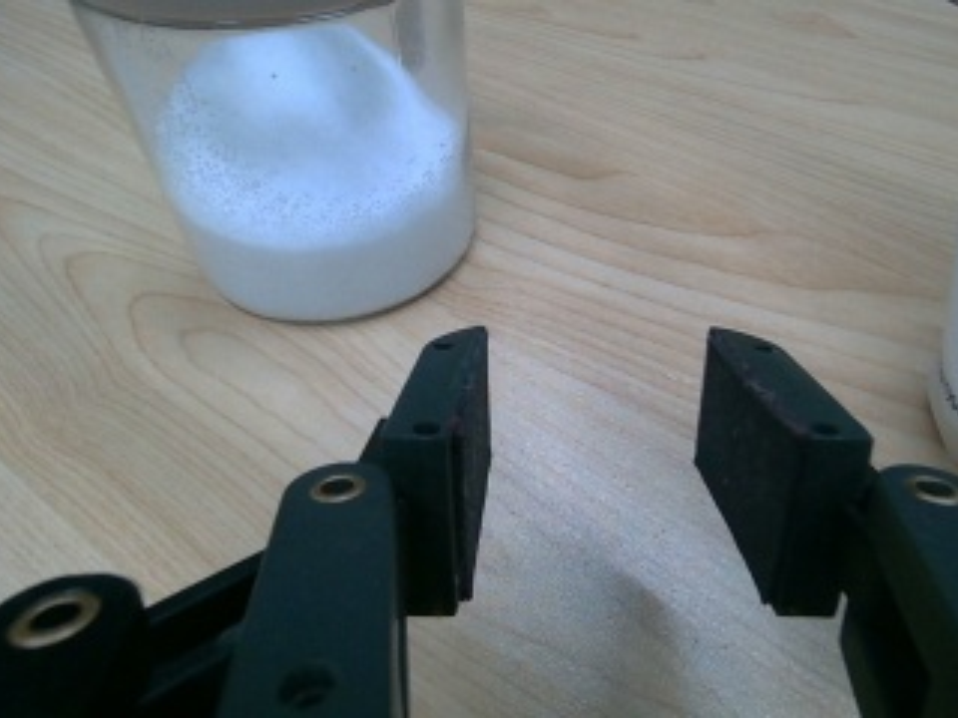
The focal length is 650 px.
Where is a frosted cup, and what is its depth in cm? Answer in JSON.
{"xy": [294, 97], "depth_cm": 12.4}
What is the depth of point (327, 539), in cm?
6.2
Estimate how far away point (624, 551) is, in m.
0.13
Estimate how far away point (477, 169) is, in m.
0.21
